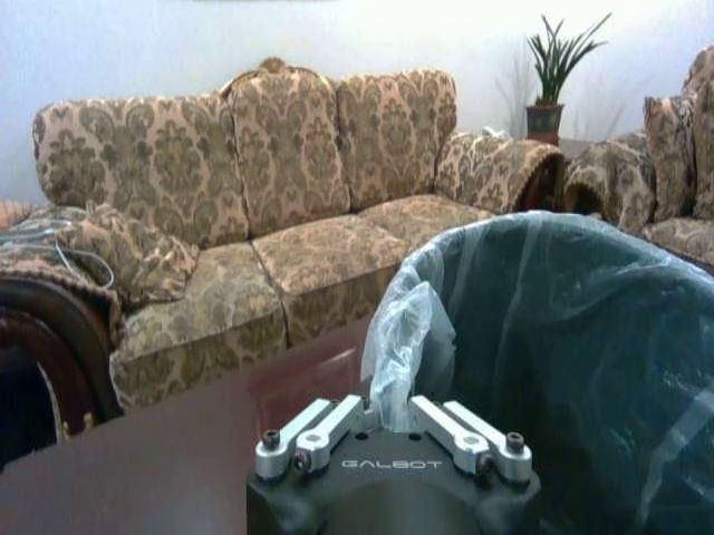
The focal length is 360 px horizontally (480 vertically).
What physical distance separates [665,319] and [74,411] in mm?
1415

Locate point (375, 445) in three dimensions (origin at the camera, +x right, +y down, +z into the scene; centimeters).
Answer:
(0.6, 5.5, 15.3)

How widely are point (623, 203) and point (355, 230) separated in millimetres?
1178

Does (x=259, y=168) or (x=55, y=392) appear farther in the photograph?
(x=259, y=168)

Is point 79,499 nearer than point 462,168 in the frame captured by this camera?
Yes

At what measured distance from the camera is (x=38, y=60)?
1572 mm

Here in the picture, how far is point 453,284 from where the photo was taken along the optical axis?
0.933ft

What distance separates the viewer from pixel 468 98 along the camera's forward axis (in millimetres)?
2626

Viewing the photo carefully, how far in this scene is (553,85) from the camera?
260.6cm

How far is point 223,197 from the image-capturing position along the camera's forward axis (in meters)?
1.70

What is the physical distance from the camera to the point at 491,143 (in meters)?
1.91

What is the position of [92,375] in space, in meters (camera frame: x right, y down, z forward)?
(-0.819, 0.238, 1.098)

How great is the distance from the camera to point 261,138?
1.75 meters

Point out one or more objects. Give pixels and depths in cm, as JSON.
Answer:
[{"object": "liner", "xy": [404, 334], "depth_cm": 21.7}, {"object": "bin", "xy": [558, 357], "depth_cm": 28.4}]

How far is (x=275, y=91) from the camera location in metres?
1.77

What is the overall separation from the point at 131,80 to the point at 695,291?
211.0 cm

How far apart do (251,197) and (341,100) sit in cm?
61.6

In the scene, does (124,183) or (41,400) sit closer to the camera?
(41,400)
